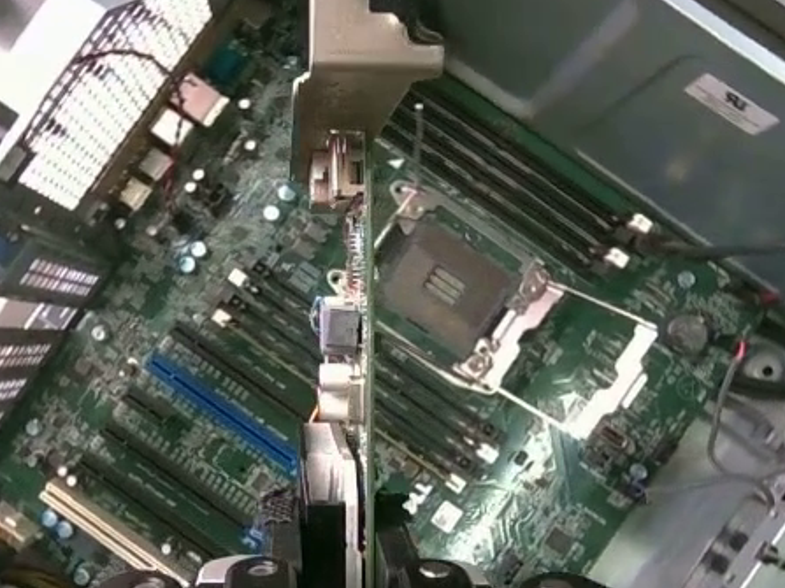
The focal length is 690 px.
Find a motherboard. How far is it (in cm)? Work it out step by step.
Position in the image: (548, 358)
Edge pixels: (118, 242), (607, 542)
Size in the image = √((607 - 118)² + (542 - 242)²) = 574 px
True size ≈ 29.2 cm
Distance from the camera = focal length × true size / size in the image = 690 × 29.2 / 574 = 35.1 cm
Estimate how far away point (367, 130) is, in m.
0.143
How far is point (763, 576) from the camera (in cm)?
26.7
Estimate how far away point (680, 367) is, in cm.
35.0
